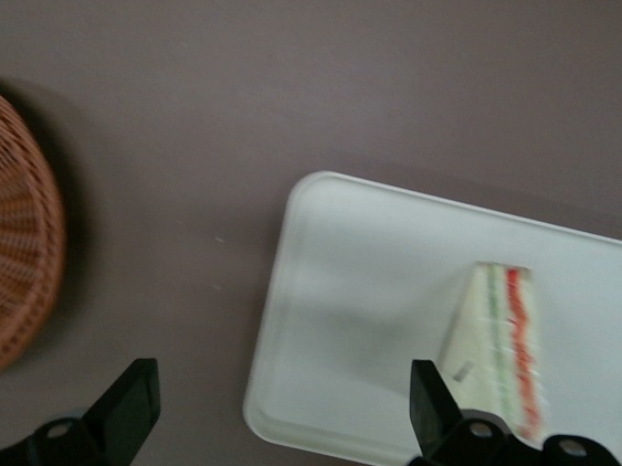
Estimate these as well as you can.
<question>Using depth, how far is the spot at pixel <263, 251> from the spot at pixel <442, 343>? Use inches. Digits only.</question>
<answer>7.4</answer>
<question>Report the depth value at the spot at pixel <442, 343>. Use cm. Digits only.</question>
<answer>40.0</answer>
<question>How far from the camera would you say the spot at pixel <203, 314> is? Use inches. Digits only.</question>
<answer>16.1</answer>
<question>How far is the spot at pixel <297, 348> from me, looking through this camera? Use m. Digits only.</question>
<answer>0.408</answer>
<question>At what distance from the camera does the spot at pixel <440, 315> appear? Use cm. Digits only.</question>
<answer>39.5</answer>
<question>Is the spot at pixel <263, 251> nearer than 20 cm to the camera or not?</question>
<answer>No</answer>
